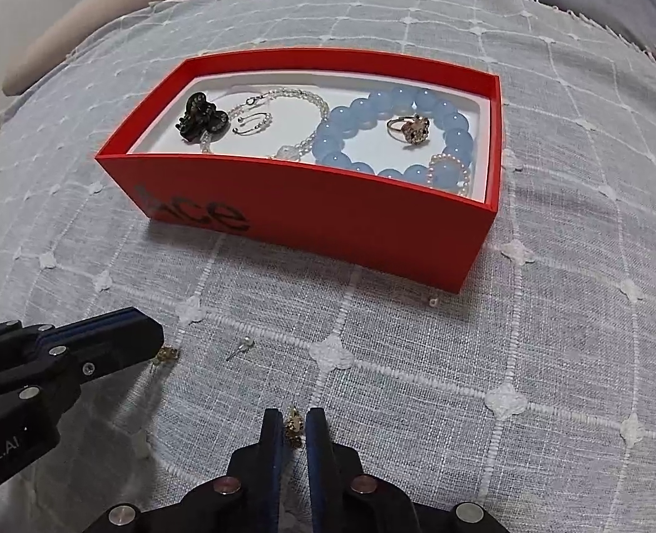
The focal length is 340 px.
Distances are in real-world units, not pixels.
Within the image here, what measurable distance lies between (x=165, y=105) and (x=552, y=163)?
0.23 m

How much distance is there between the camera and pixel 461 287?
14.1cm

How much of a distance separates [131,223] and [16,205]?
0.23m

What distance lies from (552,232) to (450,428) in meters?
0.11

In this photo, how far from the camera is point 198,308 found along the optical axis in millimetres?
154

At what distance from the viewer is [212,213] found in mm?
158

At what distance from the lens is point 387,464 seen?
109 mm

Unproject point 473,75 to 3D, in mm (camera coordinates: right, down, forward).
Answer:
(69, -93, 136)

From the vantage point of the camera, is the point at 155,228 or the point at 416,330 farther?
the point at 155,228

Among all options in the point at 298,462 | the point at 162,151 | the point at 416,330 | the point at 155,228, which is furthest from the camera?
the point at 155,228

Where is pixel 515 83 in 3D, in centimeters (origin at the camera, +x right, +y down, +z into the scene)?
(15.0, -15.4, 21.8)

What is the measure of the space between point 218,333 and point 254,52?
0.508 ft

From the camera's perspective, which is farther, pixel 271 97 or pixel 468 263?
pixel 271 97

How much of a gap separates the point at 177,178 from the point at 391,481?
15.0 centimetres

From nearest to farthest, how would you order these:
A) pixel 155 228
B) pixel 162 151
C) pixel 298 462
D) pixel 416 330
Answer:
pixel 298 462 → pixel 416 330 → pixel 162 151 → pixel 155 228

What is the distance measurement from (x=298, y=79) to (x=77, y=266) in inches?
7.03

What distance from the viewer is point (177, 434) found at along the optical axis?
0.12 meters

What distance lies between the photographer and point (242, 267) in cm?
16.2

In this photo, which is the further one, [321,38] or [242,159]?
[321,38]

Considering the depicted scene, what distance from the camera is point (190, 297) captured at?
0.16 m

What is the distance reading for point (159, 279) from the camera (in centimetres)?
16.7

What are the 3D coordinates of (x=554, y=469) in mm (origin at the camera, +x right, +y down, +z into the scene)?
(92, 72, 96)

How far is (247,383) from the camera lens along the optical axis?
133 millimetres
